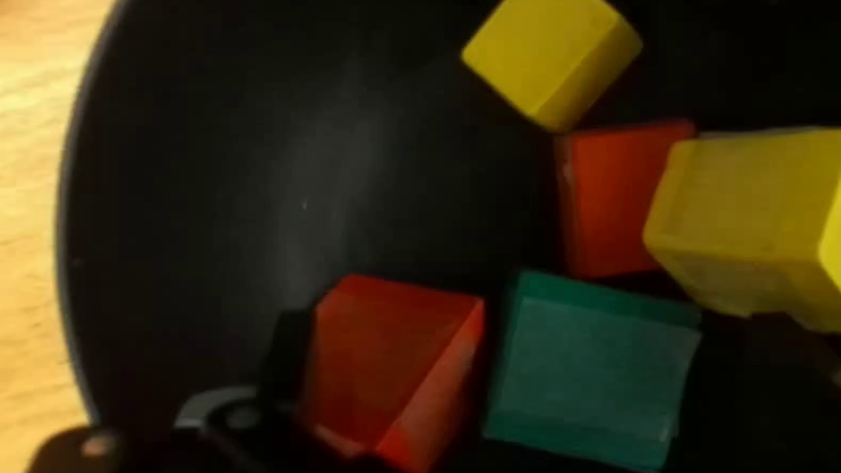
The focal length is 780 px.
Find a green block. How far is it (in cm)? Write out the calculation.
Position in the image: (595, 374)
Opposite edges: (499, 352), (683, 393)
Apparent size = sqrt((683 - 499)^2 + (393 - 352)^2) = 189 px
Real size ≈ 4.1 cm
Depth = focal length * real size / apparent size = 780 * 4.1 / 189 = 16.9 cm
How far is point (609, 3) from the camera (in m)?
0.176
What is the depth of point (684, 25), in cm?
17.4
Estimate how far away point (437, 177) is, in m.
0.193
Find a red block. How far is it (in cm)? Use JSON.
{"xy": [393, 367], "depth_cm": 16.2}
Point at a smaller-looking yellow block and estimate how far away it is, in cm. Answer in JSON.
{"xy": [548, 40], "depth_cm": 16.7}
